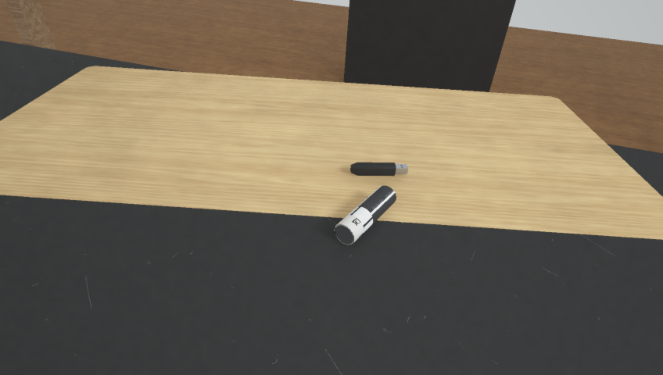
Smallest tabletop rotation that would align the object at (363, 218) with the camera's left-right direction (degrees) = 54
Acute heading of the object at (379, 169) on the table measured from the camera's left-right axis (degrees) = 3
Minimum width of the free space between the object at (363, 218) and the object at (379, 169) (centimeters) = 3
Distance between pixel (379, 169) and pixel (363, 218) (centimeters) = 9
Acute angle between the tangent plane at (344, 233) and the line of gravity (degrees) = 0
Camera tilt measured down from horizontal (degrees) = 35
